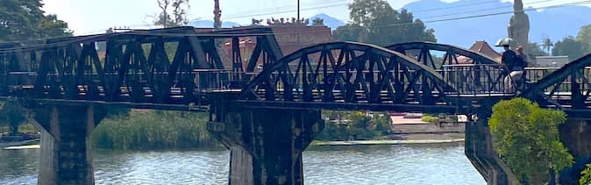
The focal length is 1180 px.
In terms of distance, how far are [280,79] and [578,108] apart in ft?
93.2

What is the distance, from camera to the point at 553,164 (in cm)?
4478

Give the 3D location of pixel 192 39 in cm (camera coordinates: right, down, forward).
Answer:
(-674, -346, 7837)

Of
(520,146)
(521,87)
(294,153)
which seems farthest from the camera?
(294,153)

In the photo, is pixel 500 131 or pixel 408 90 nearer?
pixel 500 131

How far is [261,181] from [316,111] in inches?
204

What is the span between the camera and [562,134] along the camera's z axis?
164 ft

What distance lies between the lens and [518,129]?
44978 millimetres

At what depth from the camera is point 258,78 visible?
6731cm

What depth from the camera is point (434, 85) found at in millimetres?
57511

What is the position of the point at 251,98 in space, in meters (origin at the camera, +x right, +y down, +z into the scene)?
(-2.54, 0.35, 68.68)

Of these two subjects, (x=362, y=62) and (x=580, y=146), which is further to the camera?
(x=362, y=62)

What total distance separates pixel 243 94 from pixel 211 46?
41.4ft

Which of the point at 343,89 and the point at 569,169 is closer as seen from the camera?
the point at 569,169

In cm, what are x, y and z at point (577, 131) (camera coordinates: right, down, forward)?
(1213, 167, 5028)

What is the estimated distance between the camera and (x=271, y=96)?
225 feet

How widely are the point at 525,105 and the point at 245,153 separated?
26.2 m

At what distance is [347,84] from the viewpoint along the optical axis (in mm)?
61307

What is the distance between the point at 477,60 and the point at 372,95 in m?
7.51

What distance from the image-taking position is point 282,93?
228 feet

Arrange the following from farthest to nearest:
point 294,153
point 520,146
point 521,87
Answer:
point 294,153
point 521,87
point 520,146

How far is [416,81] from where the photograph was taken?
5838cm

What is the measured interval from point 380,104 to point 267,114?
487 inches
